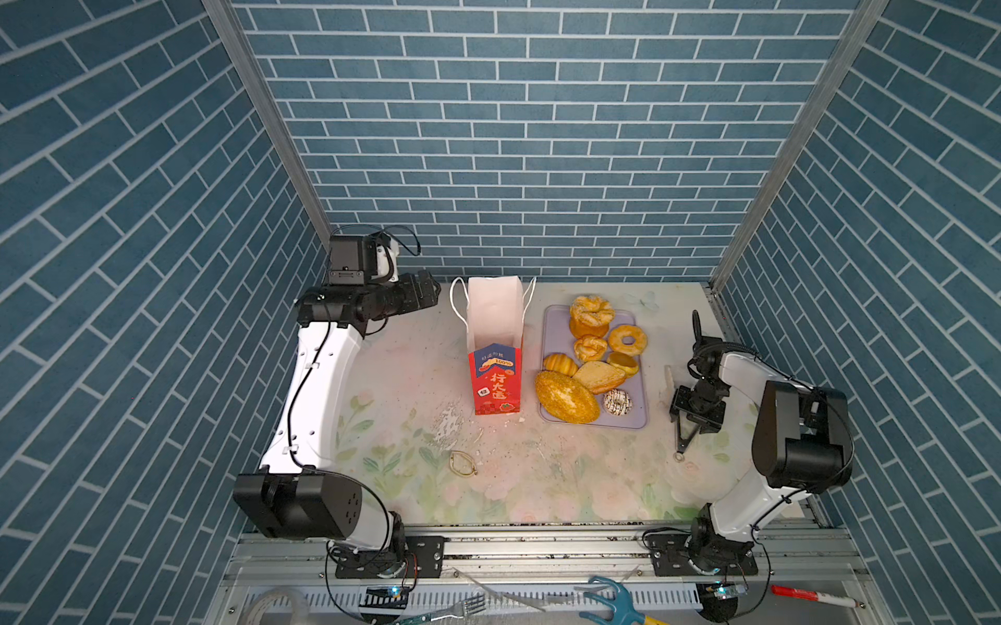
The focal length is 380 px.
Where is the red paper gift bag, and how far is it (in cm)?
(495, 301), 94.4 cm
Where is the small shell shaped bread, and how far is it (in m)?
(587, 347), 1.035 m
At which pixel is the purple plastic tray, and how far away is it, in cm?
(557, 336), 111.6 cm
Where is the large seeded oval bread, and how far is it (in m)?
(560, 395), 0.911 m
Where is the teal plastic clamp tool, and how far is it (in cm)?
(623, 611), 67.7 cm
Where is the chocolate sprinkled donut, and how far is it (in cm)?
(616, 402), 94.9 cm
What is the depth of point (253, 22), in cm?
75.2
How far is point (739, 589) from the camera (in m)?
0.702
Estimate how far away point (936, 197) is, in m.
0.614
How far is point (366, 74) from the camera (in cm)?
81.9
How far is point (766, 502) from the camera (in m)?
0.547
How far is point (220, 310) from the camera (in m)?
0.732
